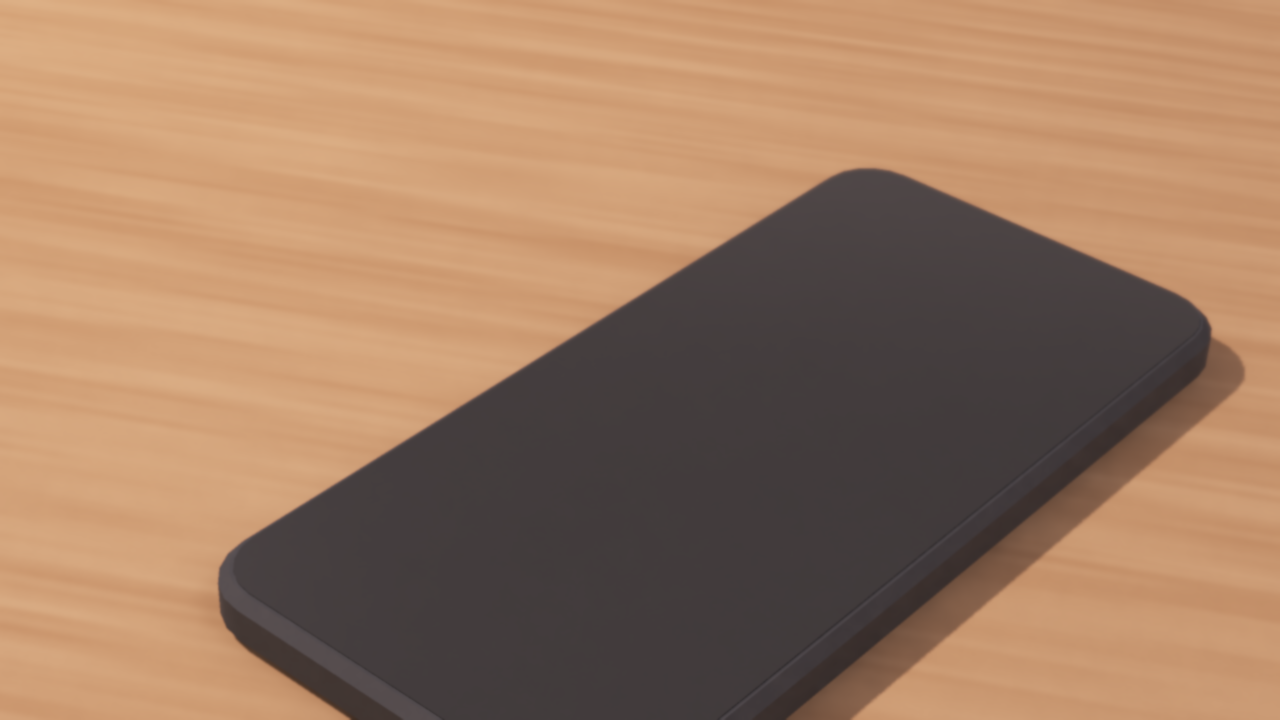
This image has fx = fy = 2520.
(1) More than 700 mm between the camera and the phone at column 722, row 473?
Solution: No
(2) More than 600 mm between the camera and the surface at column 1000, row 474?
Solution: No
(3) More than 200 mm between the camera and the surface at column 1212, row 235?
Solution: Yes
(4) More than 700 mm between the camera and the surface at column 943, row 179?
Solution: No
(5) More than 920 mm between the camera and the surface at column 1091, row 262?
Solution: No
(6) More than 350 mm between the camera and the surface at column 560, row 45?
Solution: Yes
